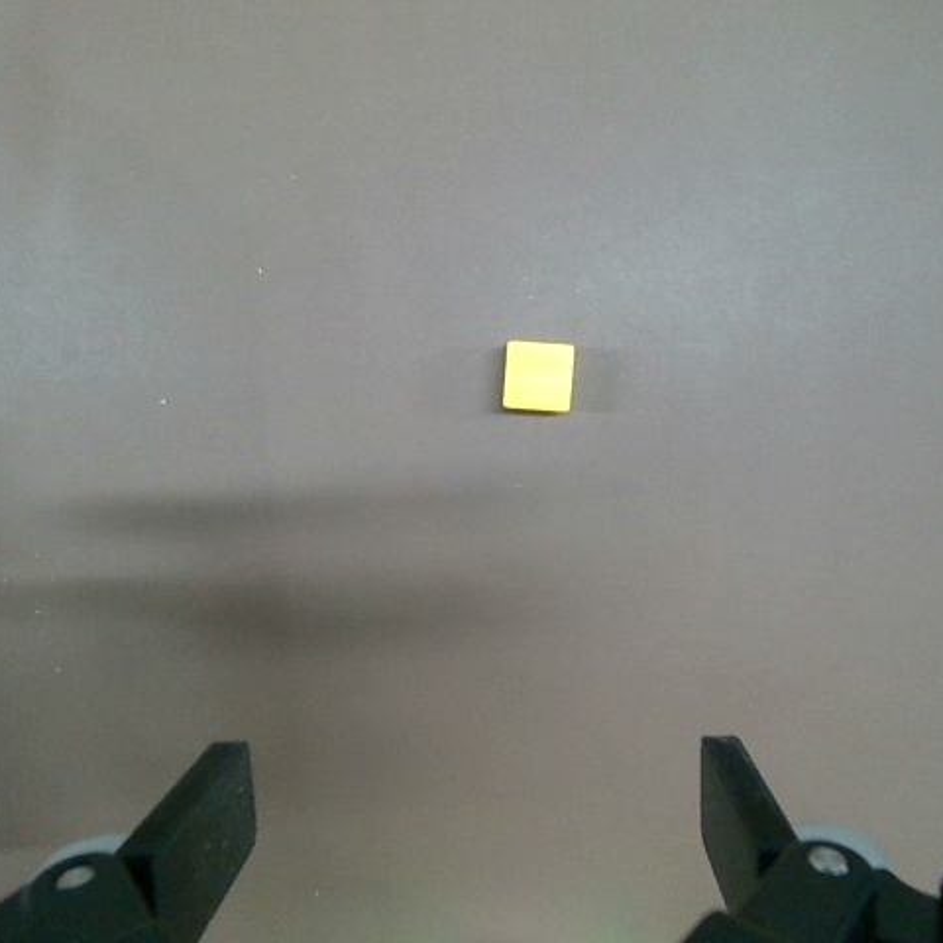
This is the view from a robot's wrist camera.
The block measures 5cm across.
